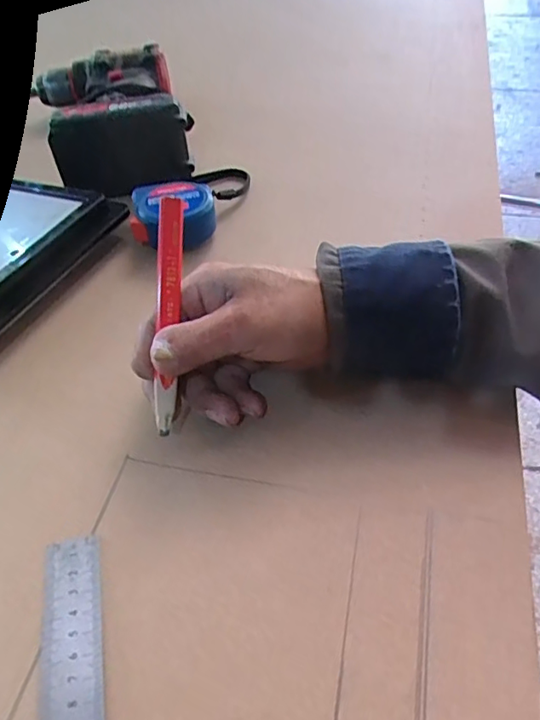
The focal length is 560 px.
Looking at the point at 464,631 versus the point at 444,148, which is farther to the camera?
the point at 444,148

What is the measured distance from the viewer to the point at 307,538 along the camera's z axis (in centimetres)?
29.2

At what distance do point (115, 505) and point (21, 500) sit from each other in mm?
56

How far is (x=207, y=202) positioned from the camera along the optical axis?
0.45 meters

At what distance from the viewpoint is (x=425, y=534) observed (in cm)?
29.1

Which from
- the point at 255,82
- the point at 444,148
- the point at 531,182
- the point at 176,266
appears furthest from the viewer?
the point at 531,182

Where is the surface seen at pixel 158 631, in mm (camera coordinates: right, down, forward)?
(-52, 128, 264)

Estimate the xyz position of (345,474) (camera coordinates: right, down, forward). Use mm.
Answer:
(43, 65, 317)

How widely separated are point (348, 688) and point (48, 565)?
15.8cm

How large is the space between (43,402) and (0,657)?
0.501 feet

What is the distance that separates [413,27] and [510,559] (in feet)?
2.63

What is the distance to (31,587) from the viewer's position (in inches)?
11.10

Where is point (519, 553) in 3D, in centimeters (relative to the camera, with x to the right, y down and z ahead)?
(12.5, 9.7, 28.2)

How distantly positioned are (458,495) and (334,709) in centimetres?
12.4

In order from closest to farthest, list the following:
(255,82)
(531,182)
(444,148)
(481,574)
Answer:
(481,574) < (444,148) < (255,82) < (531,182)

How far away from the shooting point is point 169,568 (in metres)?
0.28

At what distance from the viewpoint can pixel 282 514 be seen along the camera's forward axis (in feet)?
0.99

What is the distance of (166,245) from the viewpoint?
0.31 m

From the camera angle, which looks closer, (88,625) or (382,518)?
(88,625)

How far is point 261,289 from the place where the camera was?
305 mm

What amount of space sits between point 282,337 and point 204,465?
0.287 ft

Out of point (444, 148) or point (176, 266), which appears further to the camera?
point (444, 148)

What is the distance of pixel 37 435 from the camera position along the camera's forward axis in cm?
34.5
